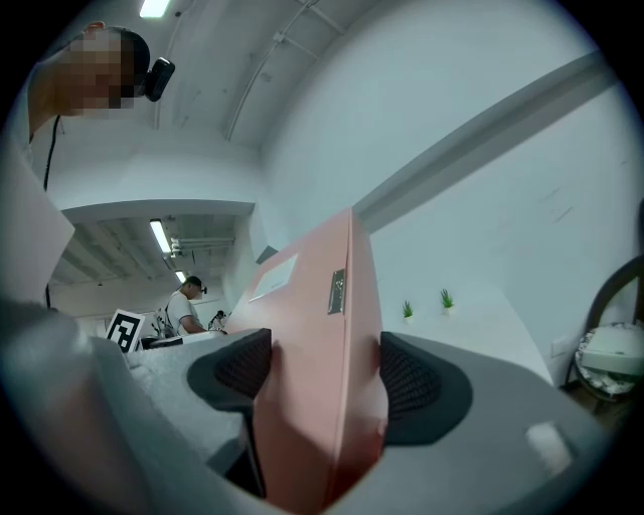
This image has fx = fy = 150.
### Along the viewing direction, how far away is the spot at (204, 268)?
About 4.474 m.

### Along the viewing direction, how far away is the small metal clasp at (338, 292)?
About 0.099 m.

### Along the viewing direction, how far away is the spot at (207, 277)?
About 5.077 m.

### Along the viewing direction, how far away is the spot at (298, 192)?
About 1.213 m.

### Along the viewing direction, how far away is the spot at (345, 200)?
About 0.875 m.

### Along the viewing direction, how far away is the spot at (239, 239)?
About 2.924 m.

